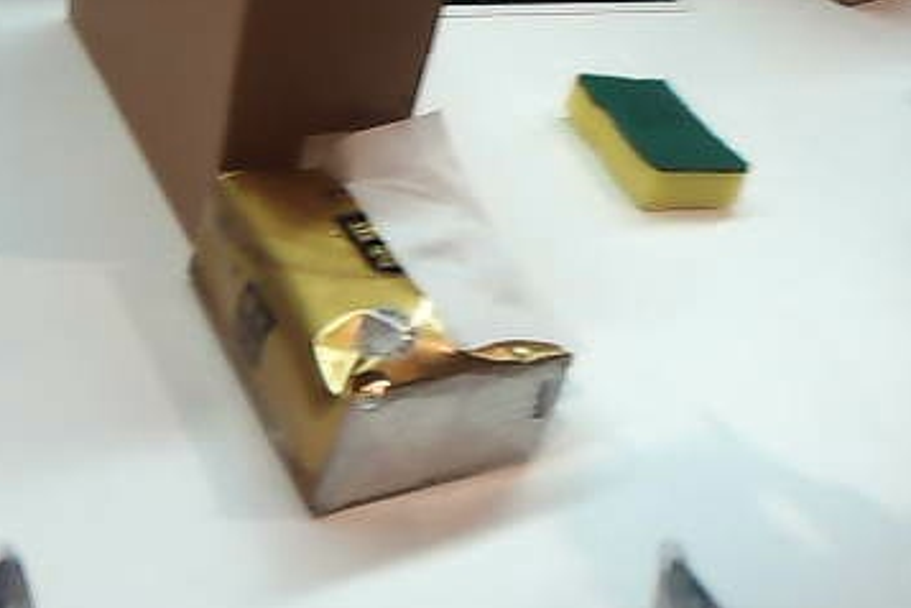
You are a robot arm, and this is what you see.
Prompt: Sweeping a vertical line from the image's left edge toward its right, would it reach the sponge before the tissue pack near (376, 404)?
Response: no

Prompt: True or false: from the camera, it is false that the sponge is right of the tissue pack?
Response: false

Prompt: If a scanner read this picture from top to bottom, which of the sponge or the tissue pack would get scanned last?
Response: the tissue pack

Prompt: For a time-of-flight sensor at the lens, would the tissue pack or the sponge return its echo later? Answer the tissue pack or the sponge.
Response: the sponge

